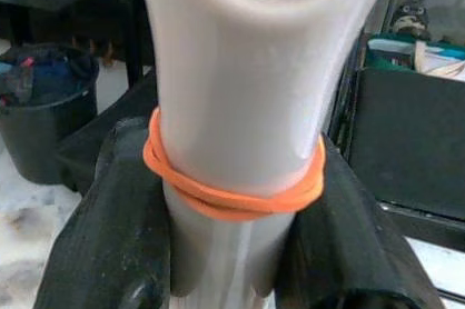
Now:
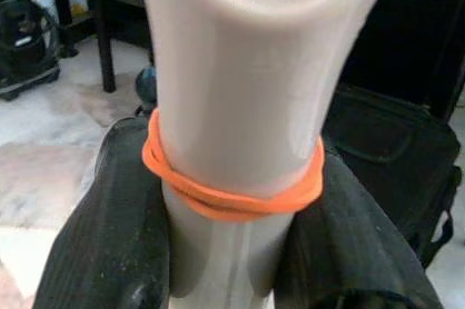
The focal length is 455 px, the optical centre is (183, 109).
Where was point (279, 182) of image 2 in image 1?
on the gripper
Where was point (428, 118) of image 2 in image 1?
hidden
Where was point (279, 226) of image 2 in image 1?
on the gripper
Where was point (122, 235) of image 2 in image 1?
on the gripper
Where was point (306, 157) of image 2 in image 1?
on the gripper
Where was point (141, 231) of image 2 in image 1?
on the gripper
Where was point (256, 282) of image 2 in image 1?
on the gripper
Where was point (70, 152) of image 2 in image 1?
out of view
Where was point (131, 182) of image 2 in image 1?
on the gripper
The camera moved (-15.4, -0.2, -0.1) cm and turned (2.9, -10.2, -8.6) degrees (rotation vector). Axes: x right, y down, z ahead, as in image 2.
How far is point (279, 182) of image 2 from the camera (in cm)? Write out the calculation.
In image 1: it moves with the camera, so can't triangulate
Depth by eye ≈ 5.9 cm
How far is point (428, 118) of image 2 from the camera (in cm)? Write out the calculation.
In image 1: hidden, so can't triangulate
Depth by eye ≈ 100.3 cm
